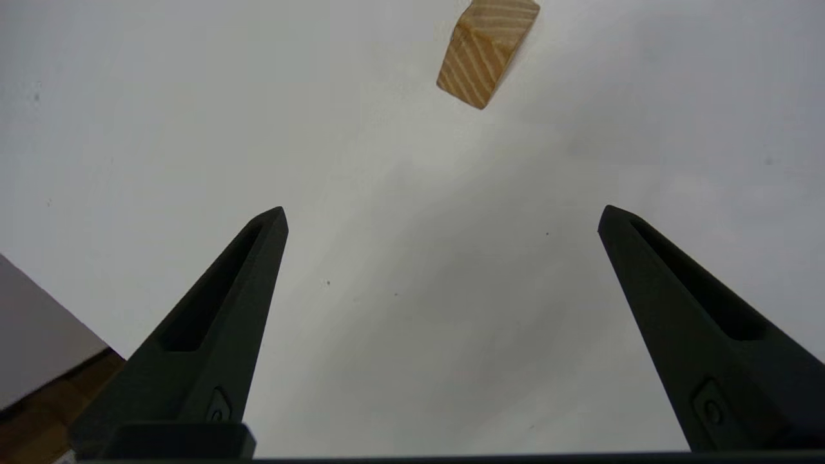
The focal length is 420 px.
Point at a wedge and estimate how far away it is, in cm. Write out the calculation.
Pixel: (486, 52)
Endpoints: (455, 27), (513, 59)
Size in pixels = √((513 − 455)² + (59 − 27)²) = 66 px
Physical size ≈ 2.6 cm
Distance from the camera = focal length × physical size ÷ size in pixels = 420 × 2.6 ÷ 66 = 16.5 cm
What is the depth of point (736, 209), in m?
0.18
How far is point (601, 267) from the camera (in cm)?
19.9
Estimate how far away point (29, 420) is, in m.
0.71
